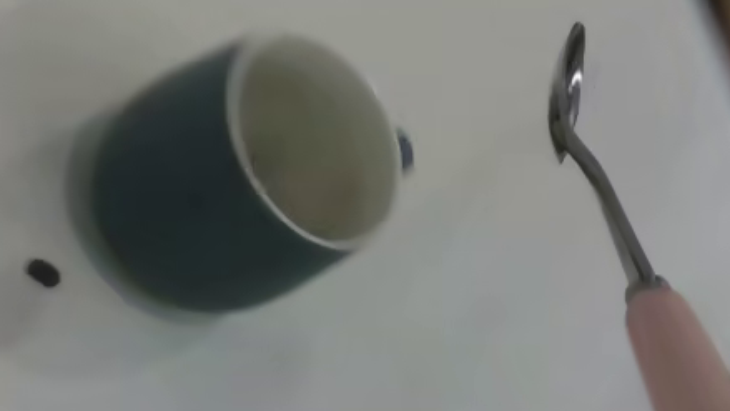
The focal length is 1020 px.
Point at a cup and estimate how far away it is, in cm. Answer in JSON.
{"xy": [263, 217], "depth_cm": 34.0}
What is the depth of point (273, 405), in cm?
43.0
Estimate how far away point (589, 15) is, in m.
0.715
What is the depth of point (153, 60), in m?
0.433
